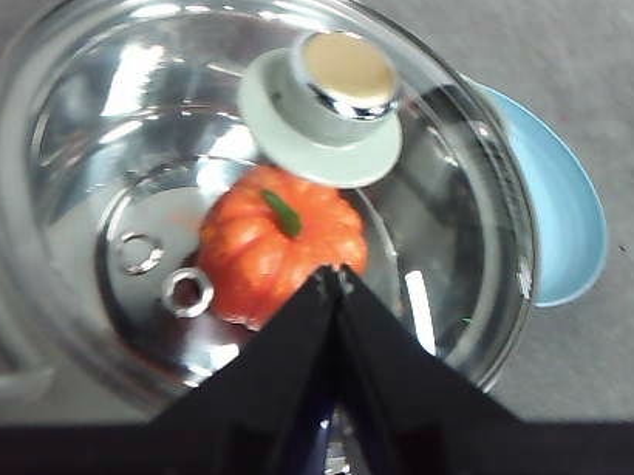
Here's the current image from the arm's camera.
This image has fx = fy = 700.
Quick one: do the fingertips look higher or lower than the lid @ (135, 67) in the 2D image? Lower
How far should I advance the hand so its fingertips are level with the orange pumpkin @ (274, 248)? Approximately 16.5 centimetres
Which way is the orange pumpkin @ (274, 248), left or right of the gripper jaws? Left
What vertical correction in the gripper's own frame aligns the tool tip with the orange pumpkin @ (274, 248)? Down: 8.2 centimetres
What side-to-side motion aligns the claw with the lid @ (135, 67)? Left: 9.7 centimetres
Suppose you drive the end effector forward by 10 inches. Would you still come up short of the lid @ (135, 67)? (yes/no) No
